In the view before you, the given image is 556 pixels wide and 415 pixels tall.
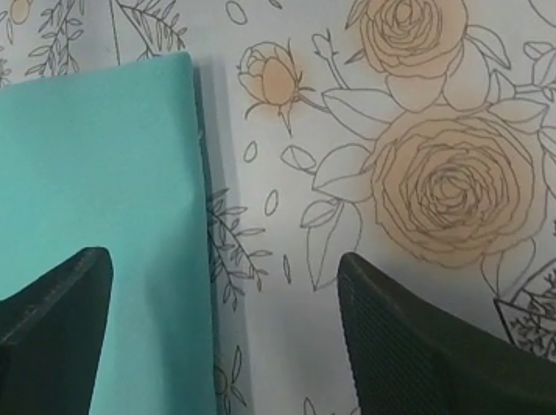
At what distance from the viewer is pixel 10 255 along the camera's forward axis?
0.188 metres

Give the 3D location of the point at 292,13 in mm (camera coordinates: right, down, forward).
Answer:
(4, -53, 164)

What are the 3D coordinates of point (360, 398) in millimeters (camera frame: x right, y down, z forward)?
(16, 38, 126)

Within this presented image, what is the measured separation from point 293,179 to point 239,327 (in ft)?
0.153

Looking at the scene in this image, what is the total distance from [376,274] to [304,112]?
2.32 inches

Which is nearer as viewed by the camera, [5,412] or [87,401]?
[5,412]

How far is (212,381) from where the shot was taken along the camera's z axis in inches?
6.83

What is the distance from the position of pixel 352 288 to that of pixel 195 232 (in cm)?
5.8

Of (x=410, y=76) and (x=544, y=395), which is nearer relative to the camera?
(x=544, y=395)

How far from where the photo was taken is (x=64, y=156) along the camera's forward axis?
6.97 inches

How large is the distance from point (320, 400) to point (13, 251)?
0.341 ft

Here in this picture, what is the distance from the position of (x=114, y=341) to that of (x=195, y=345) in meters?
0.023

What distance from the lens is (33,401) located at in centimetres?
9.0

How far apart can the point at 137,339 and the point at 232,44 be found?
0.089 m

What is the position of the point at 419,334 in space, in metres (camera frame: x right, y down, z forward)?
(0.021, 0.019, 0.094)

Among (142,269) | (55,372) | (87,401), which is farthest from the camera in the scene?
(142,269)

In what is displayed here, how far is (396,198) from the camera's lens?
0.158 m

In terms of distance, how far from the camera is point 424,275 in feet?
0.515

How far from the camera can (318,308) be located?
16.9 cm

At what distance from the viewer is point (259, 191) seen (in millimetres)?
173

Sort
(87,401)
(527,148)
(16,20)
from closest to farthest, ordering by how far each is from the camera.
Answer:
1. (87,401)
2. (527,148)
3. (16,20)

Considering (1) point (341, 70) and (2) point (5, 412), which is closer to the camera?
(2) point (5, 412)

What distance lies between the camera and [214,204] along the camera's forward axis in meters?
0.179
